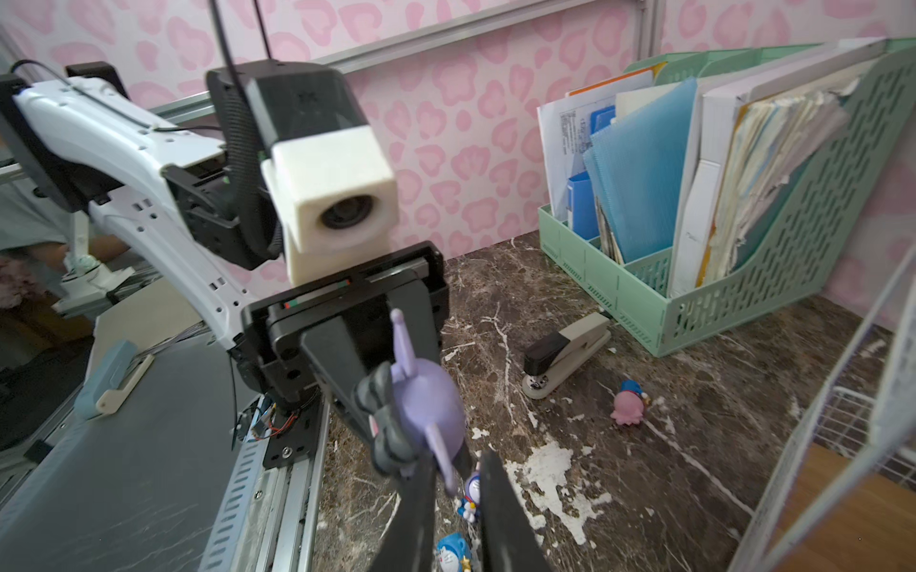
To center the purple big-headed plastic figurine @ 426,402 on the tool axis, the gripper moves 0.4 inches to the left and 0.3 inches up.
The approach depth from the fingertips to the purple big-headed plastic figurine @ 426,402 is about 0.7 inches.
